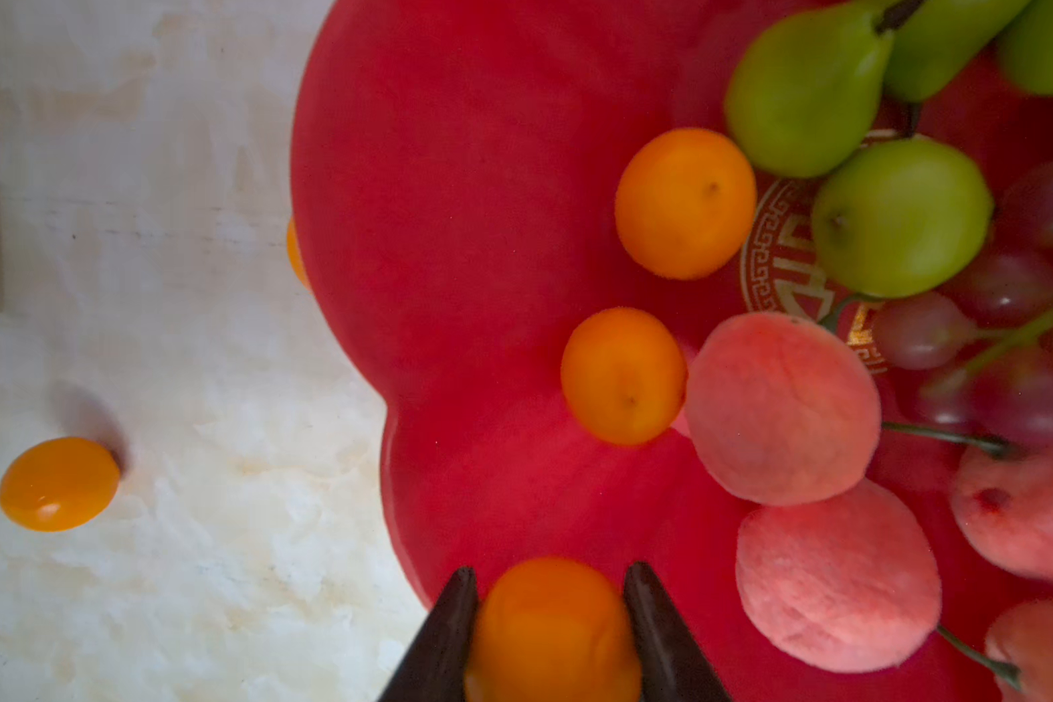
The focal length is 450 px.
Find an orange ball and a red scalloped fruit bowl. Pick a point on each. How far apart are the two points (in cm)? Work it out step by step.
Orange ball: at (687, 185), depth ≈ 9.7 cm
Red scalloped fruit bowl: at (500, 71), depth ≈ 9.9 cm
Difference in the image plane ≈ 4.7 cm
Depth difference = 9.9 − 9.7 = 0.2 cm
Straight-line distance = √(difference in the image plane² + depth difference²) = √(4.7² + 0.2²) = 4.7 cm
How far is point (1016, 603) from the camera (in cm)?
10.3
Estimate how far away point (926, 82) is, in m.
0.096
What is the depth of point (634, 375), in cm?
10.8
